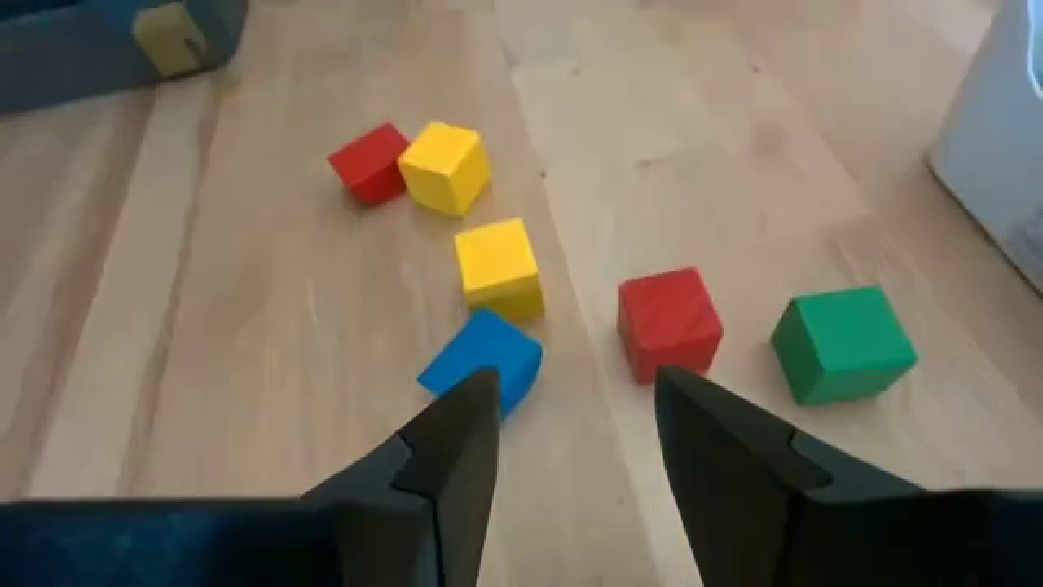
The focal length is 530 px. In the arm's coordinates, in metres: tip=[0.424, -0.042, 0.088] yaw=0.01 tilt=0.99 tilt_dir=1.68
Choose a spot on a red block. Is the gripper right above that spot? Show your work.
Red block: at (364, 162)
Where the gripper would land: (593, 503)
Error right in the image ≈ -0.101 m
Error up in the image ≈ 0.159 m
Image right, in the arm's axes = (cos(yaw), sin(yaw)) = (cos(0.01), sin(0.01)) = (1.000, 0.010)
Image up, in the arm's axes = (-sin(yaw), cos(yaw)) = (-0.010, 1.000)
Move = error right * image right + error up * image up = -0.101 * (1.000, 0.010) + 0.159 * (-0.010, 1.000) = (-0.103, 0.158) m
Goal = tip + move = (0.424, -0.042) + (-0.103, 0.158) = (0.321, 0.116) m
Length of the move = sqrt((-0.103)^2 + 0.158^2) = 0.189 m
Lined up (within 0.02 m)? 0.189 >= 0.02, so no
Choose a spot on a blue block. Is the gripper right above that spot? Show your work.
Blue block: at (491, 343)
Where the gripper would land: (593, 503)
Error right in the image ≈ -0.033 m
Error up in the image ≈ 0.052 m
Image right, in the arm's axes = (cos(yaw), sin(yaw)) = (cos(0.01), sin(0.01)) = (1.000, 0.010)
Image up, in the arm's axes = (-sin(yaw), cos(yaw)) = (-0.010, 1.000)
Move = error right * image right + error up * image up = -0.033 * (1.000, 0.010) + 0.052 * (-0.010, 1.000) = (-0.034, 0.052) m
Goal = tip + move = (0.424, -0.042) + (-0.034, 0.052) = (0.390, 0.010) m
Length of the move = sqrt((-0.034)^2 + 0.052^2) = 0.062 m
Lined up (within 0.02 m)? 0.062 >= 0.02, so no
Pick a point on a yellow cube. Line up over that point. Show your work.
Yellow cube: at (444, 163)
Where the gripper would land: (593, 503)
Error right in the image ≈ -0.057 m
Error up in the image ≈ 0.142 m
Image right, in the arm's axes = (cos(yaw), sin(yaw)) = (cos(0.01), sin(0.01)) = (1.000, 0.010)
Image up, in the arm's axes = (-sin(yaw), cos(yaw)) = (-0.010, 1.000)
Move = error right * image right + error up * image up = -0.057 * (1.000, 0.010) + 0.142 * (-0.010, 1.000) = (-0.058, 0.141) m
Goal = tip + move = (0.424, -0.042) + (-0.058, 0.141) = (0.366, 0.099) m
Length of the move = sqrt((-0.058)^2 + 0.141^2) = 0.152 m
Lined up before the move (within 0.02 m)? 0.152 >= 0.02, so no
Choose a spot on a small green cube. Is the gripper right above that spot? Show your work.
Small green cube: at (844, 351)
Where the gripper would land: (593, 503)
Error right in the image ≈ 0.085 m
Error up in the image ≈ 0.037 m
Image right, in the arm's axes = (cos(yaw), sin(yaw)) = (cos(0.01), sin(0.01)) = (1.000, 0.010)
Image up, in the arm's axes = (-sin(yaw), cos(yaw)) = (-0.010, 1.000)
Move = error right * image right + error up * image up = 0.085 * (1.000, 0.010) + 0.037 * (-0.010, 1.000) = (0.085, 0.038) m
Goal = tip + move = (0.424, -0.042) + (0.085, 0.038) = (0.509, -0.004) m
Length of the move = sqrt(0.085^2 + 0.038^2) = 0.093 m
Lined up (within 0.02 m)? 0.093 >= 0.02, so no
